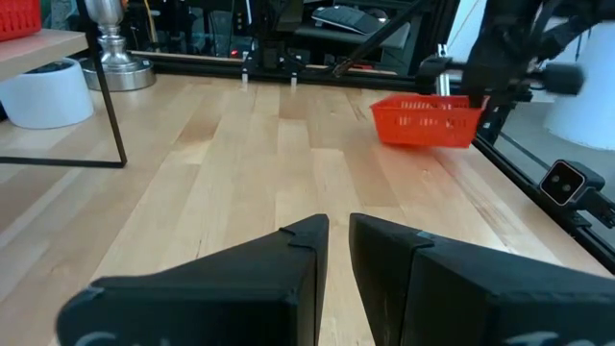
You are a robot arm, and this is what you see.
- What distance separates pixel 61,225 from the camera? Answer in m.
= 0.282
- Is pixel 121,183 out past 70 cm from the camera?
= No.
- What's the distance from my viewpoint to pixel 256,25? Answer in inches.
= 25.3
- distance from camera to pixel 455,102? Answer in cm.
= 45.2
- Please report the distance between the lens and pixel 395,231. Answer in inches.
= 3.1
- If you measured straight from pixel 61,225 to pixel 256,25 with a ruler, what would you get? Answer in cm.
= 52.1
